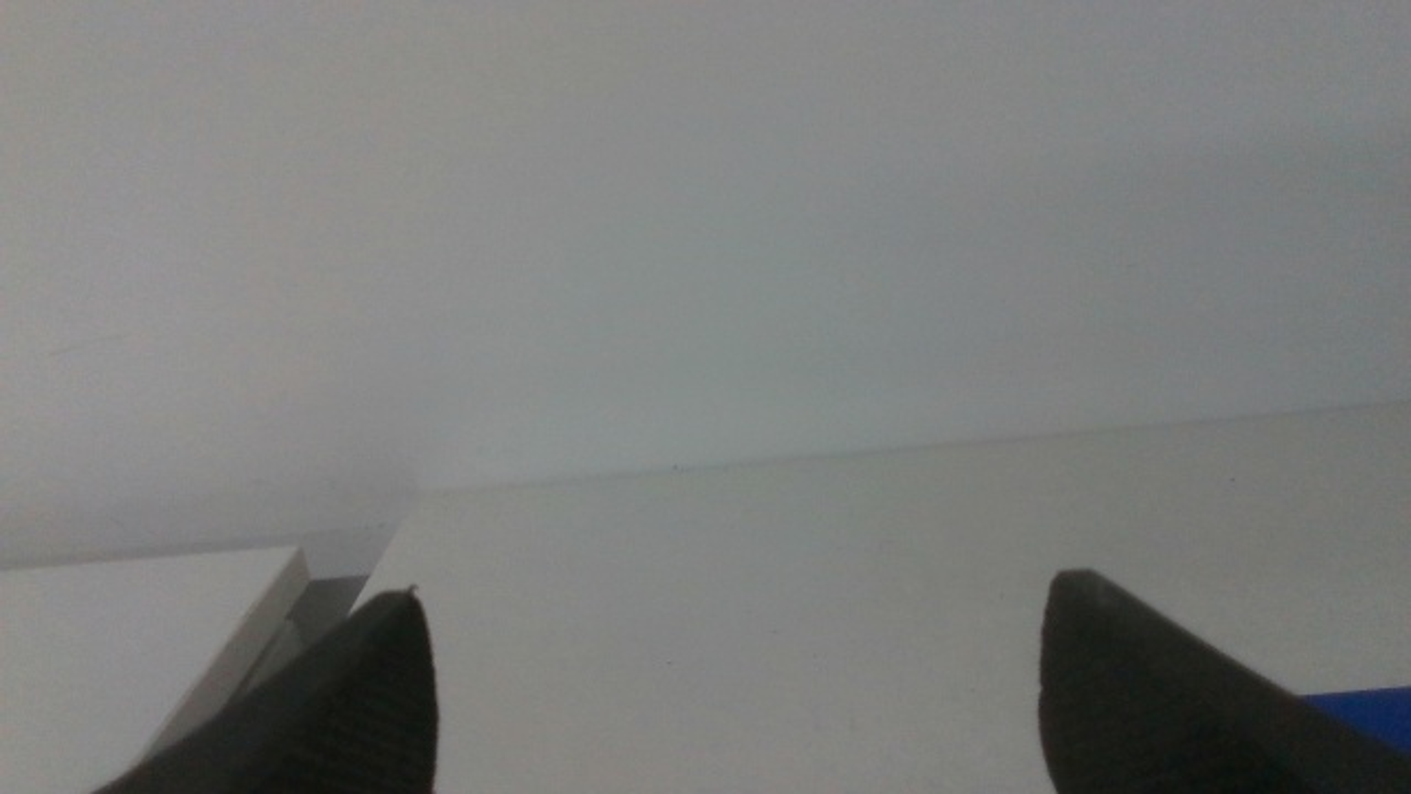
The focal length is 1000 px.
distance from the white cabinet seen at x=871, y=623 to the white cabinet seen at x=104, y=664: 39.1cm
